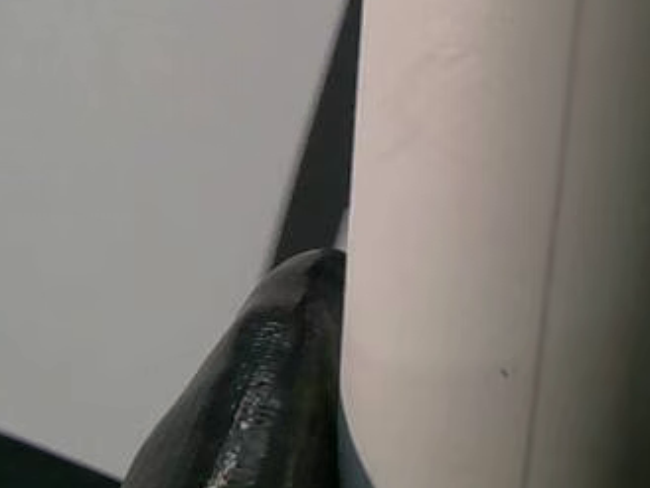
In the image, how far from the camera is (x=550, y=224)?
2.22 inches

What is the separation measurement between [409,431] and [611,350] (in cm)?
1.6

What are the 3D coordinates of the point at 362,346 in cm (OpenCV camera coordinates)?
(0.3, 0.8, 6.6)

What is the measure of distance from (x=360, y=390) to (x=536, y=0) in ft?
0.109

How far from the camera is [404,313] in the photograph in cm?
6.2

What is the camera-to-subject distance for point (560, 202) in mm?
56

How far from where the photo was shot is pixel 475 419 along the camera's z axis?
60mm

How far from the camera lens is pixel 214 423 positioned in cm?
6.4

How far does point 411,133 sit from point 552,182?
11 mm

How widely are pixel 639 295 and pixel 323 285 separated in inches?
1.22

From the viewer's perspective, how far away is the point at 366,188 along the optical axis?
65mm

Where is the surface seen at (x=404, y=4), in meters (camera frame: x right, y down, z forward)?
(0.006, -0.018, 0.059)

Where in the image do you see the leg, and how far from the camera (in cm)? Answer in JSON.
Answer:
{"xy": [575, 133], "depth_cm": 5.5}

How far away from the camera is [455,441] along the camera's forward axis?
61mm

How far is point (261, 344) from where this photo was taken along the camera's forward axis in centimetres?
7.0
